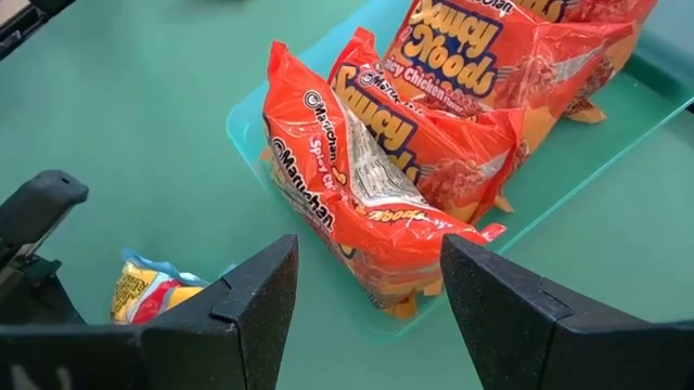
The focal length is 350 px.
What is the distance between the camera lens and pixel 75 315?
24.5 cm

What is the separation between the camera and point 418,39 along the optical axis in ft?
0.817

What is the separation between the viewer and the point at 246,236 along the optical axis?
0.288 m

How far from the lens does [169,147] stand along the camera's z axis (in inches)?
13.52

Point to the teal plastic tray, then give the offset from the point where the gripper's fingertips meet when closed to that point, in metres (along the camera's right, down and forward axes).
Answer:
[244,124], offset (-0.081, -0.068, 0.138)

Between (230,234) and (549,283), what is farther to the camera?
(230,234)

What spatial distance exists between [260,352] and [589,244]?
0.740 feet

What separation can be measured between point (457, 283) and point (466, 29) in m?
0.188

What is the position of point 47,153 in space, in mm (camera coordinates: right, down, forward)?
(-334, -47, 390)

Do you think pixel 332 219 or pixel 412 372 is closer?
pixel 332 219

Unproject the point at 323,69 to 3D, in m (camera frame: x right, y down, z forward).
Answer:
(-0.015, -0.089, 0.250)

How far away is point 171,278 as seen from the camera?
10.09 inches

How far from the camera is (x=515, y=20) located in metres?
0.201

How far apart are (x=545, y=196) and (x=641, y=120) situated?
82 millimetres

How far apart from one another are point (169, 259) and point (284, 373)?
0.460 ft

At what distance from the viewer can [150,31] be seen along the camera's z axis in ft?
1.369

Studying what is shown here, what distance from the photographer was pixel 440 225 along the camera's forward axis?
0.475ft

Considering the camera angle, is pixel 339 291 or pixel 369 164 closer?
pixel 369 164
